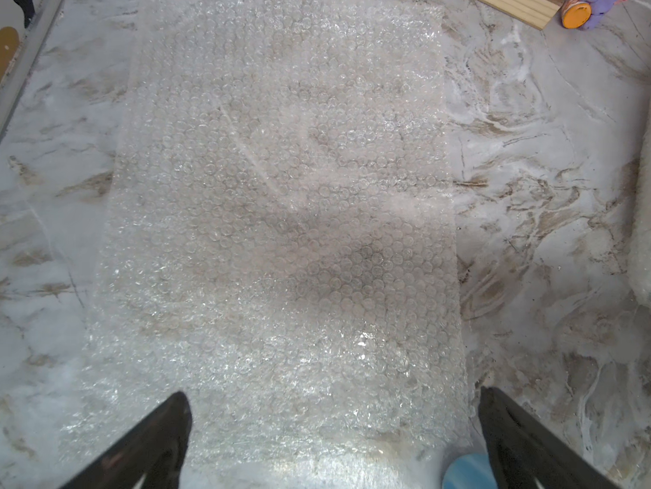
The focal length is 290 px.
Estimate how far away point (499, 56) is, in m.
0.318
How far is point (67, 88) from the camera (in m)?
0.258
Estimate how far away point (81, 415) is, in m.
0.208
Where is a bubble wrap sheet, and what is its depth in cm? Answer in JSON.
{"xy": [275, 299], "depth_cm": 23.8}
